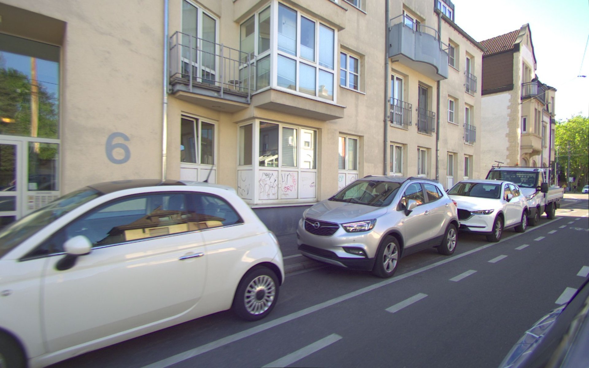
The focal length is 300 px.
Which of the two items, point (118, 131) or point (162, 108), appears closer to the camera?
point (118, 131)

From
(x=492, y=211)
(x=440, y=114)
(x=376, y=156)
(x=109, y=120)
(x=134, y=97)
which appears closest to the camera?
(x=109, y=120)

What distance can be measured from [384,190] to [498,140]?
74.3 feet

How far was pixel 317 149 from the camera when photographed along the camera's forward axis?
30.5 feet

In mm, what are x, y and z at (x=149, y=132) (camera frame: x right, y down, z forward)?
(-2977, -987, 6431)

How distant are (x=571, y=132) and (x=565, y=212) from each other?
70.7m

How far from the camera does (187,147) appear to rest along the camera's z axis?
11979 mm

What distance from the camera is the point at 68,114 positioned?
17.4ft

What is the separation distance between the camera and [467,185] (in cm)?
1068

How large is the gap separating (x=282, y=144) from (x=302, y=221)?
3.33m

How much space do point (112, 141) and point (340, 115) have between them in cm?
575

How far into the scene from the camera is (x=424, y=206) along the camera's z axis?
5.84 meters

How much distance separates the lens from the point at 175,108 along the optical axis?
696 centimetres

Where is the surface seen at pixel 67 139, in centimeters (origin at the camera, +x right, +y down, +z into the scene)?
(-390, -68, 532)

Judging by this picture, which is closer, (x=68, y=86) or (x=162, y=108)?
(x=68, y=86)

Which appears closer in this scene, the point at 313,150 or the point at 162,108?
the point at 162,108

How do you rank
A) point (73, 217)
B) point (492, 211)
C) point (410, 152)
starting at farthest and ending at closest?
point (410, 152), point (492, 211), point (73, 217)

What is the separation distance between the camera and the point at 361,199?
576 cm

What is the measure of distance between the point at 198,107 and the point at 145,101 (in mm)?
1434

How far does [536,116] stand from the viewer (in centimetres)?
2253

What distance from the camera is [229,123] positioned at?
27.6ft

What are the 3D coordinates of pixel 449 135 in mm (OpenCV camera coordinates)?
(7821, -2130, 14939)

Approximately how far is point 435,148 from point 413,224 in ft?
32.7
